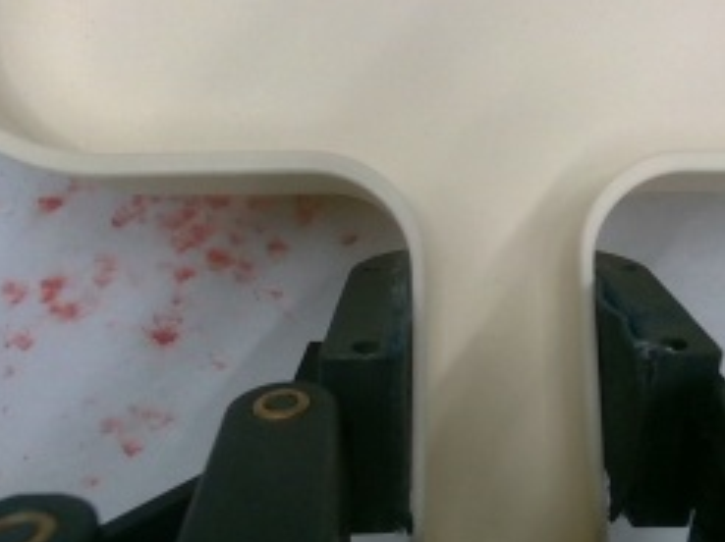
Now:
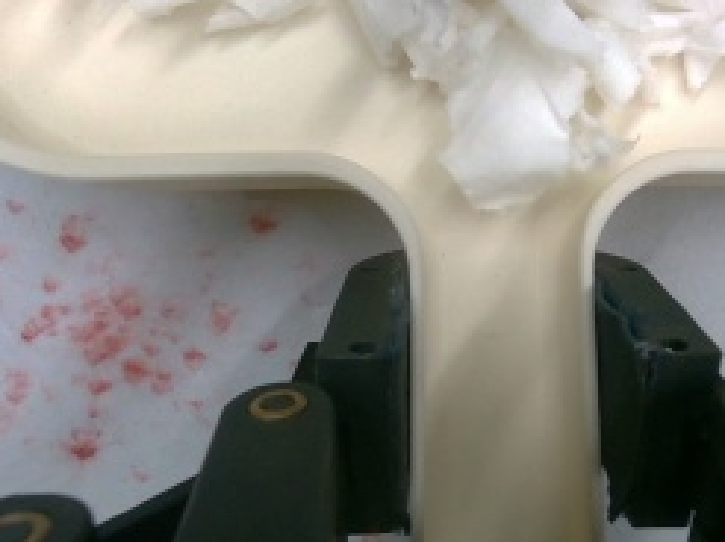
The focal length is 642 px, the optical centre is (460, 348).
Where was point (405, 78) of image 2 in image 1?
out of view
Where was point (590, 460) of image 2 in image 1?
on the gripper
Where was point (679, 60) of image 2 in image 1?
out of view
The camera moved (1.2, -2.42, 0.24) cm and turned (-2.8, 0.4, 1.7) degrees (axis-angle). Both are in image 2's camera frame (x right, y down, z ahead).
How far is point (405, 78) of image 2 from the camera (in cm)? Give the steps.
Match in image 1: out of view, so can't triangulate
Estimated depth ≈ 9.4 cm
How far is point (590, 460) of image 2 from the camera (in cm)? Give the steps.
Match in image 1: it moves with the camera, so can't triangulate
Estimated depth ≈ 8.6 cm
